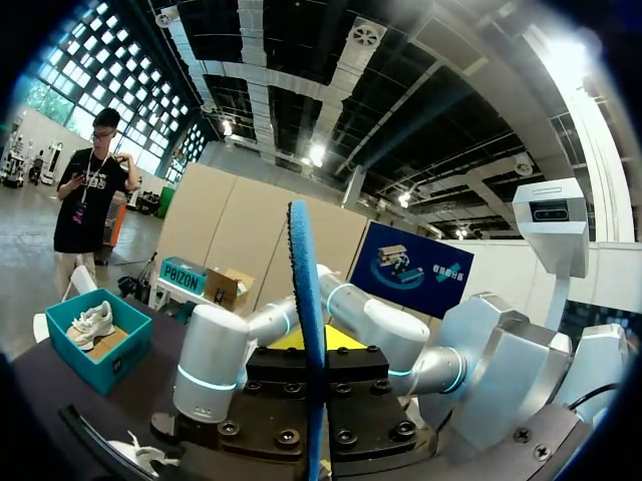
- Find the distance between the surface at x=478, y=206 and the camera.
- Roughly 6.24 m.
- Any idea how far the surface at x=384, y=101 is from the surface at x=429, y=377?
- Roughly 6.10 m.
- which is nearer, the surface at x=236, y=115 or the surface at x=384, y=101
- The surface at x=384, y=101.
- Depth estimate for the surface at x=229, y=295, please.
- Roughly 1.47 m.
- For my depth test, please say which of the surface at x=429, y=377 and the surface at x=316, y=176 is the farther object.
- The surface at x=316, y=176.
